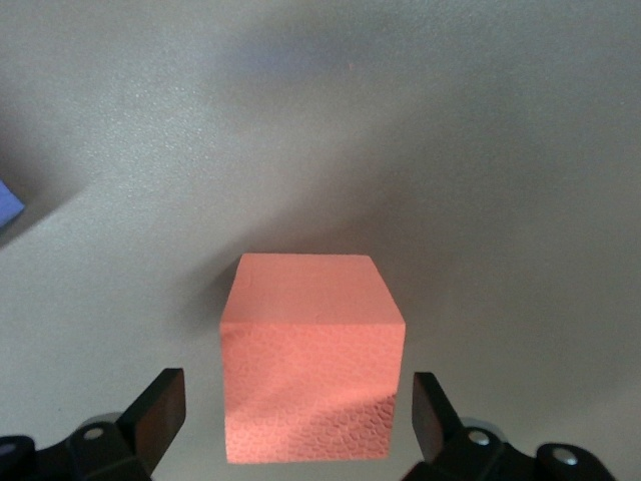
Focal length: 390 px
In the wrist camera image, the vertical offset of the blue block at [12, 205] from the gripper's pointing line is 8cm up.
To be in line with the blue block at [12, 205], the fingertips should slide 12cm to the left.
Lining the jaws up with the orange block at [312, 326] requires a translation of 1cm to the right and 4cm up.
